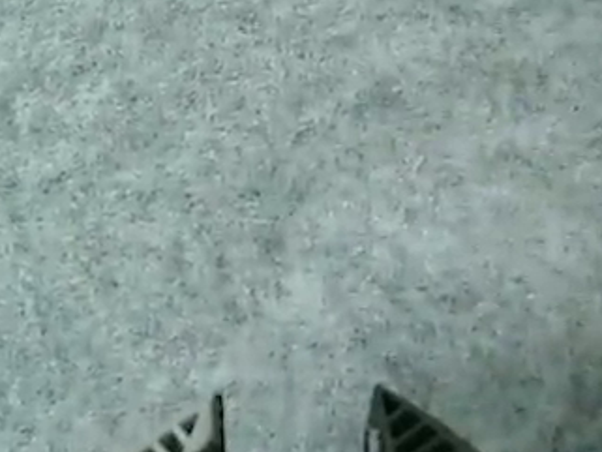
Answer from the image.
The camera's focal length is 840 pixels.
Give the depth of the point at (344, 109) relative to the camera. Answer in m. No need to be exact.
0.20 m
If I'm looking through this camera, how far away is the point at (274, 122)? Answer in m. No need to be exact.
0.20 m
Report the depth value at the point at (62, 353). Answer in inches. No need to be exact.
8 in
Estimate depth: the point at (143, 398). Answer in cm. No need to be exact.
19 cm
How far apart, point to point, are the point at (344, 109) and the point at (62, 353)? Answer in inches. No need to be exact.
3 in
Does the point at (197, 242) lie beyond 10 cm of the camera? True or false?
true
